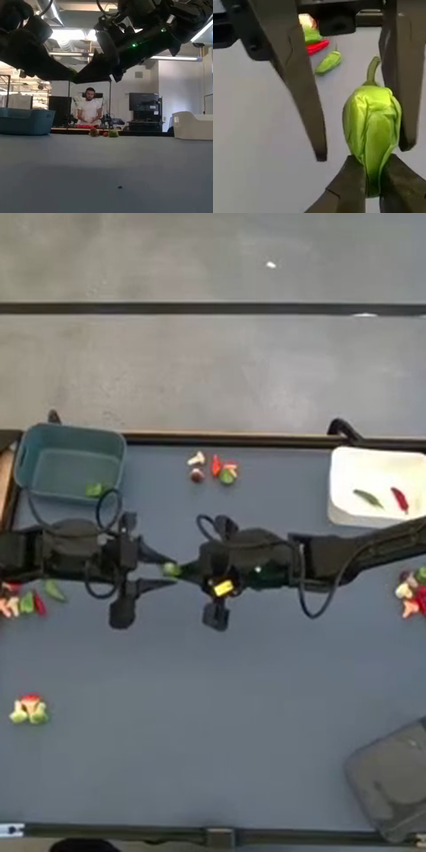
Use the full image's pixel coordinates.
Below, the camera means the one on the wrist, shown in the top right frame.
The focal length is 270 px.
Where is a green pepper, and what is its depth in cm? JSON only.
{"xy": [372, 130], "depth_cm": 9.5}
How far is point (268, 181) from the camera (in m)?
0.246
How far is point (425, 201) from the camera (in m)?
0.067
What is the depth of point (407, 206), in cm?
6.5
